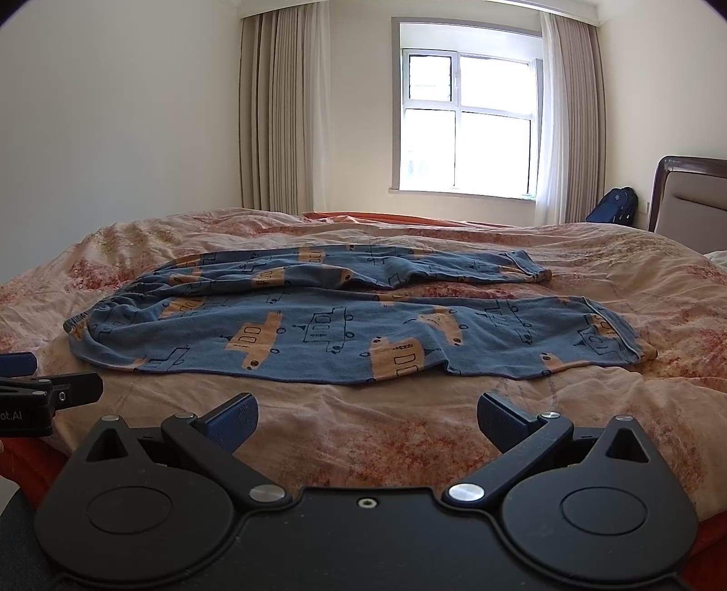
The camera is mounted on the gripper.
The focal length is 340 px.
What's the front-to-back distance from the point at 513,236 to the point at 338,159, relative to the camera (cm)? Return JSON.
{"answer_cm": 202}
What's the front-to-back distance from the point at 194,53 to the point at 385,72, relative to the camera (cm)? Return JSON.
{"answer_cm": 66}
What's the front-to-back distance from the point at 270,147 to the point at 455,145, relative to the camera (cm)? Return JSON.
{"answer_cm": 53}
